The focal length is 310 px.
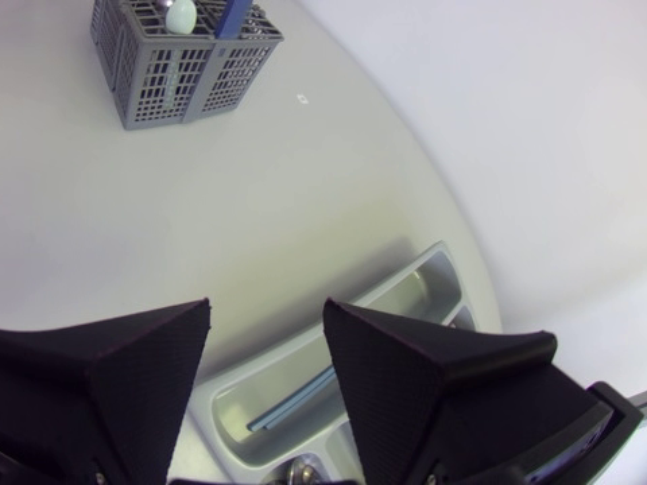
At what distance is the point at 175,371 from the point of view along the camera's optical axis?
7.2 cm

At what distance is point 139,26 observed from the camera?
0.155 metres

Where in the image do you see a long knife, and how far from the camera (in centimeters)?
[291,400], 25.1 centimeters

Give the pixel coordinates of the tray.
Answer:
(256,377)

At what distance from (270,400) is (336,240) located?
0.193m

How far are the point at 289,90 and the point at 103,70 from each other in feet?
0.875

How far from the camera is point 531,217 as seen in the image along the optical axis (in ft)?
1.756

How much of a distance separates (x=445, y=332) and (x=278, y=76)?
45.5cm

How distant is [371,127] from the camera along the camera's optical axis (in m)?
0.512

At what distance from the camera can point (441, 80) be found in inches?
21.07

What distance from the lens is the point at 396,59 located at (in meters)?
0.568

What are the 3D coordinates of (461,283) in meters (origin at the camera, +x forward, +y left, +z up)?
(0.393, -0.193, -0.057)

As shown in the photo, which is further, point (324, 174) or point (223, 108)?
point (324, 174)

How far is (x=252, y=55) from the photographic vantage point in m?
0.252

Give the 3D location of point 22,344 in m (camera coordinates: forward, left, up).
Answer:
(0.032, 0.052, -0.020)

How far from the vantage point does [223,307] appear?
25.1 cm

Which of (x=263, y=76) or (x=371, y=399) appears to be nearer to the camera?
(x=371, y=399)

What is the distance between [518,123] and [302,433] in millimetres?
610

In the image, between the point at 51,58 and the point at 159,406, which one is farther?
the point at 51,58
